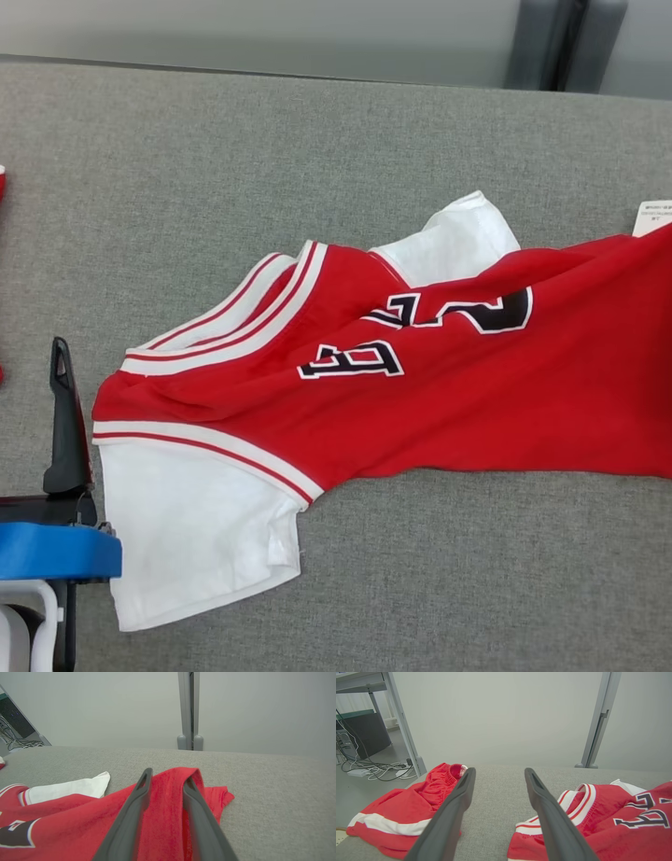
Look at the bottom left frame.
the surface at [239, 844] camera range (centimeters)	13
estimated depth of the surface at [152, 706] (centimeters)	49
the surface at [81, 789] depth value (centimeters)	19
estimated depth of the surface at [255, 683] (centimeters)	36
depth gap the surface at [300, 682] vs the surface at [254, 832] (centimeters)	19
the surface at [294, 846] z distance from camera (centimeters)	12
